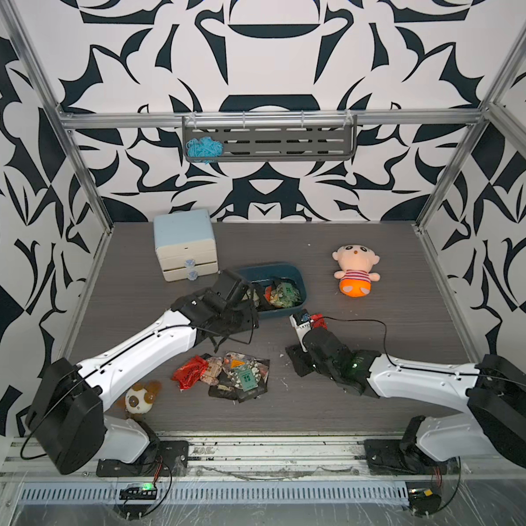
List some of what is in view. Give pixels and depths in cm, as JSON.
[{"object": "small blue cream drawer cabinet", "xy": [184, 240], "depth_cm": 96.7}, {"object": "small brown white plush dog", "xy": [137, 400], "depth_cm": 80.3}, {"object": "plush doll orange pants", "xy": [357, 261], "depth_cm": 102.3}, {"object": "blue crumpled item on shelf", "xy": [204, 147], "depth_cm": 92.0}]
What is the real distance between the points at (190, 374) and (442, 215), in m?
0.988
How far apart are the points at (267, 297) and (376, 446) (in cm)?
45.1
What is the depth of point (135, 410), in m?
0.793
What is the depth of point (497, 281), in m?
0.903
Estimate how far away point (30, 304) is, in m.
0.856
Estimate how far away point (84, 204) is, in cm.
112.9
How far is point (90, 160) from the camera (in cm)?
105.6
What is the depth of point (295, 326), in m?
0.791
